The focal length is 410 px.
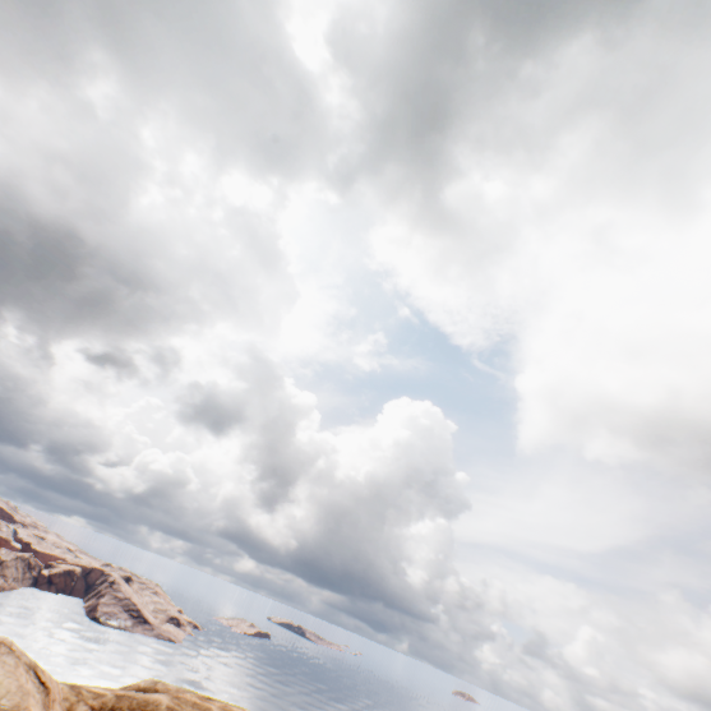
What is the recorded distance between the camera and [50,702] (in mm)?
4080

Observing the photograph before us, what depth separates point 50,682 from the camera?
14.4ft

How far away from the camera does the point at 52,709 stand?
4.07m

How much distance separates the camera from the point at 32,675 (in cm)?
412

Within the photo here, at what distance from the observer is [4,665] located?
3878 millimetres

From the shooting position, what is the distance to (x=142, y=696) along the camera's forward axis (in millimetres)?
6120

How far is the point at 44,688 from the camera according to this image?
13.6 feet

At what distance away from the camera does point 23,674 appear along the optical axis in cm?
397

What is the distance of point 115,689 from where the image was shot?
20.6 feet

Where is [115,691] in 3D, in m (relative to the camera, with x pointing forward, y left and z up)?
(6.22, 3.71, -5.17)
